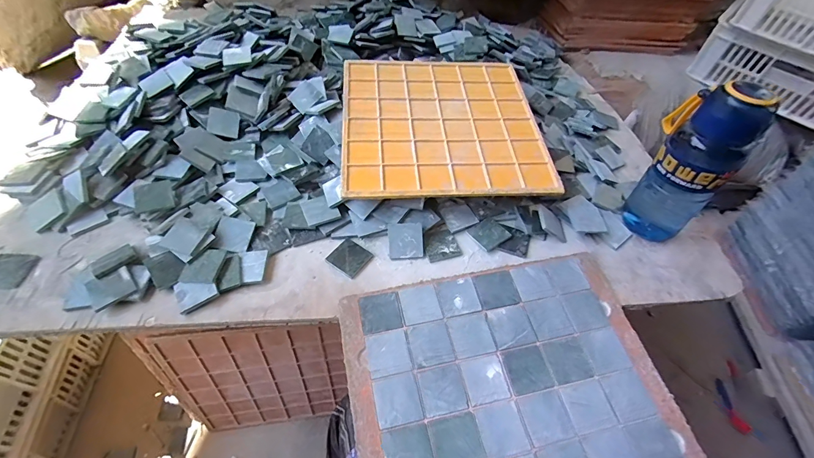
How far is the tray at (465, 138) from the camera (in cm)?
60.5
